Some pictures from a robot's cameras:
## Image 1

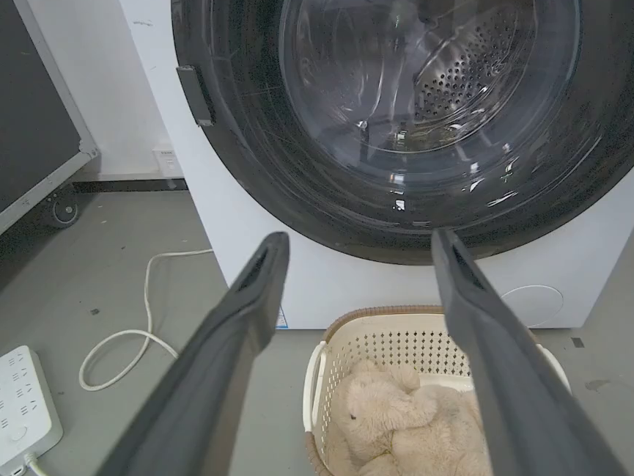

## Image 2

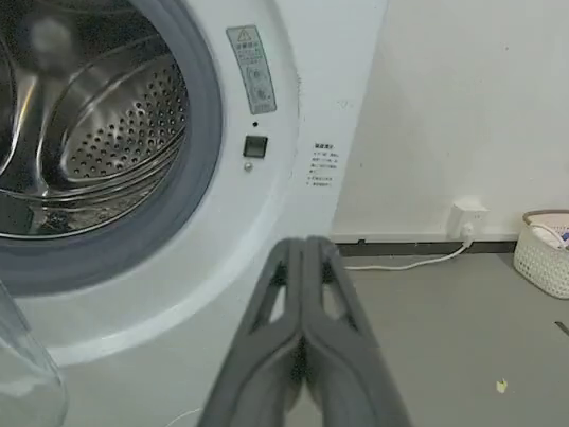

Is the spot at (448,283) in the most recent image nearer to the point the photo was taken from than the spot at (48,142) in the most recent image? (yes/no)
No.
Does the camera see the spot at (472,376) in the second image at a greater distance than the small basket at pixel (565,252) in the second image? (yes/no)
No.
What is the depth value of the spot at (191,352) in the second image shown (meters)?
Approximately 0.579 m.
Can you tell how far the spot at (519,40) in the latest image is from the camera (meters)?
I'd estimate 1.120 m.
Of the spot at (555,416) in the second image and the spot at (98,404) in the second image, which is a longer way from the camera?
My answer is the spot at (555,416) in the second image.
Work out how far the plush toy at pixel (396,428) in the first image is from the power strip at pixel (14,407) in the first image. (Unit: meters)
Around 0.646 m.
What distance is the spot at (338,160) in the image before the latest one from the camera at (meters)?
0.459 m, roughly.
